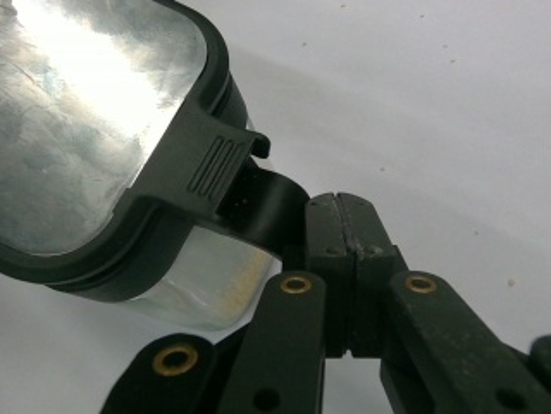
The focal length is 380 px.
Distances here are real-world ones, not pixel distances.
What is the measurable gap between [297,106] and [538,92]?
116 mm

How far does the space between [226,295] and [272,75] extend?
0.411 ft

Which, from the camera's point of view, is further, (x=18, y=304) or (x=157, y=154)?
(x=18, y=304)

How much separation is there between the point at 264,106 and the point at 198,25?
10.3 centimetres

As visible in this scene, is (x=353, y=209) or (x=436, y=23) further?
(x=436, y=23)

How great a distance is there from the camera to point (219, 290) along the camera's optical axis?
0.17 m

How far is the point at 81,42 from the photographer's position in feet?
0.35

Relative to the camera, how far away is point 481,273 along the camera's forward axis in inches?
5.43

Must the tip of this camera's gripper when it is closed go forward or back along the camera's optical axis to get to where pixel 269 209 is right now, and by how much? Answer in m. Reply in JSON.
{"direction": "back", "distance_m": 0.029}

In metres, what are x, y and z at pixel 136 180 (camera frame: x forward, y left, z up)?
(0.094, 0.033, 0.006)

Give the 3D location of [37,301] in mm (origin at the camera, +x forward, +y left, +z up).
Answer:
(192, 116, -46)

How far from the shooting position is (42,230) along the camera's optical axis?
9.5cm

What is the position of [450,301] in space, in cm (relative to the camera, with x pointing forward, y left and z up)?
(6.2, -3.0, -1.6)

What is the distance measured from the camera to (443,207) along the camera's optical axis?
0.15 m

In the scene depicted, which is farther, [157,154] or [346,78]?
[346,78]

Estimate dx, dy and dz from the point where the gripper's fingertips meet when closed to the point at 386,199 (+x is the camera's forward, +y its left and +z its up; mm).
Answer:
(51, -31, 10)

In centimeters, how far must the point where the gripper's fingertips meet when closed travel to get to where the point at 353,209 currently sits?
2.4

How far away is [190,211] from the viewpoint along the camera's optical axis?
88 mm

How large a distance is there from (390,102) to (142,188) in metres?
0.14

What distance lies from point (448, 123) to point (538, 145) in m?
0.04

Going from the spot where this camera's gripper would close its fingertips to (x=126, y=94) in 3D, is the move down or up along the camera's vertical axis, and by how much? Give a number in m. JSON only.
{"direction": "up", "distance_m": 0.036}

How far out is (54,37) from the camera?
108 mm

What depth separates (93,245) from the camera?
8.9 centimetres

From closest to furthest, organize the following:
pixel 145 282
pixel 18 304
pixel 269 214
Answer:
pixel 269 214 < pixel 145 282 < pixel 18 304

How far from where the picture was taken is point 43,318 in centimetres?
18.7

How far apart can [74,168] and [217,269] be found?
0.09 metres

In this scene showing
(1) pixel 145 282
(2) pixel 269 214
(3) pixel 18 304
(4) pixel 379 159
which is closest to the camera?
(2) pixel 269 214
